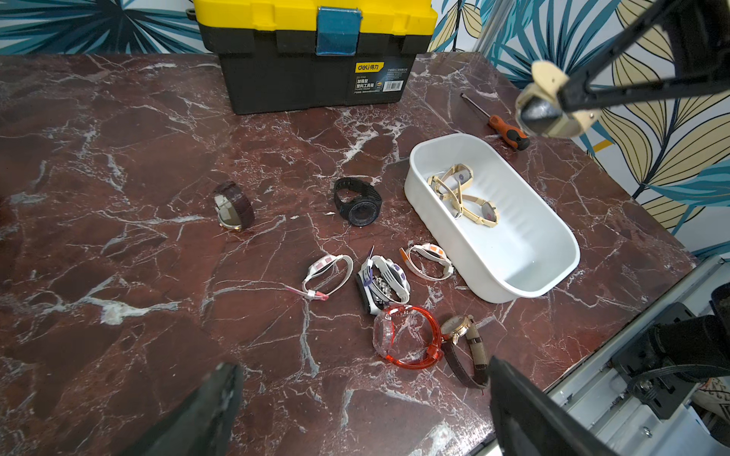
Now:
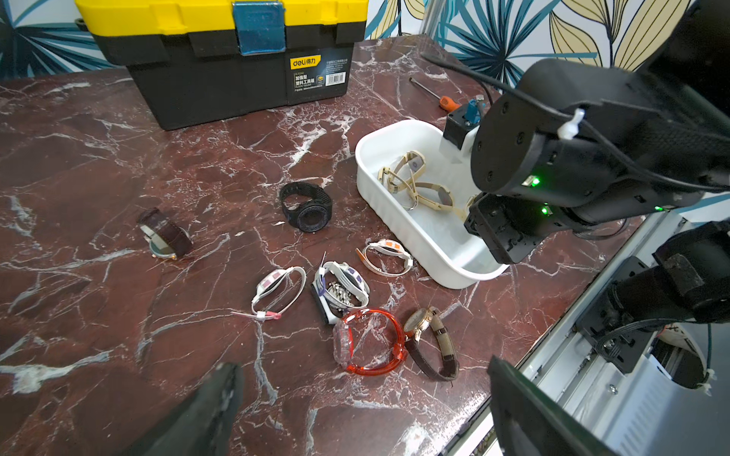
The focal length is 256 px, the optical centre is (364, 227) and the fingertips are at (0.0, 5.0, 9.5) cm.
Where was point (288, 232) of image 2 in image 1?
[337, 222]
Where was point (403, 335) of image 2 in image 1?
[440, 336]
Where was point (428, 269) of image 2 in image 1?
[467, 279]
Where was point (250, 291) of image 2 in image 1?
[301, 270]
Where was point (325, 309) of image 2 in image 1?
[368, 298]
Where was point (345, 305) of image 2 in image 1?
[387, 299]
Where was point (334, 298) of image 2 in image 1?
[377, 290]
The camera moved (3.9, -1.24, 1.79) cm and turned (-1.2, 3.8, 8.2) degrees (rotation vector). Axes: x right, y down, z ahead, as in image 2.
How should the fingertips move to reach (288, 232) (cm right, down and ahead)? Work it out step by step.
Match in image 1: (337, 222)
Lens distortion: small
With the camera's turn undone = (337, 222) rotated by (1.2, -3.8, -8.2) degrees = (319, 222)
Shift in x = 319 - 288 = 31 px
Pixels from centre = 319 - 364 = -45 px
Depth = (focal length · move right - pixels from centre · move ahead) / shift = (256 · 3.9 - (-45) · 1.79) / 31 = (998.4 - (-80.55)) / 31 = 1078.95 / 31 = 34.8 cm
Right of the camera = (x - centre x) · depth / focal length = (288 - 364) · 34.8 / 256 = -10.3 cm
Down from the camera = (y - centre y) · depth / focal length = (232 - 227) · 34.8 / 256 = 0.7 cm
Offset = (right, down, depth) - fingertips = (-10.3, 0.7, 34.8) - (0.0, 5.0, 9.5) = (-10.3, -4.3, 25.3) cm
If I closed now, would that point be between the fingertips? no
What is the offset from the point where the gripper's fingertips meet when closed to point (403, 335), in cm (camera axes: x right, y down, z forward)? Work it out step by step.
Match in image 1: (440, 336)
Lens distortion: small
With the camera's turn undone = (440, 336) rotated by (1.2, -3.8, -8.2) degrees = (435, 317)
Shift in x = 435 - 403 = 32 px
Pixels from centre = 435 - 364 = 71 px
Depth = (focal length · move right - pixels from centre · move ahead) / shift = (256 · 3.9 - 71 · 1.79) / 32 = (998.4 - 127.09) / 32 = 871.31 / 32 = 27.2 cm
Right of the camera ≈ 4.2 cm
Down from the camera ≈ 10.8 cm
Offset = (right, down, depth) - fingertips = (4.2, 10.8, 27.2) - (0.0, 5.0, 9.5) = (4.2, 5.8, 17.7) cm
If I closed now, would that point be between the fingertips? no
